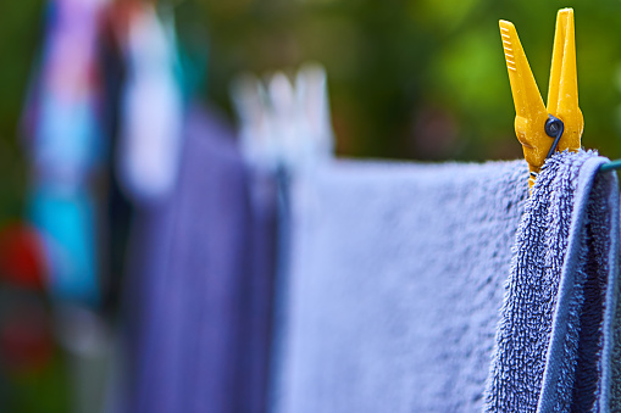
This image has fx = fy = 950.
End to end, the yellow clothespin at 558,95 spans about 6.8 cm.
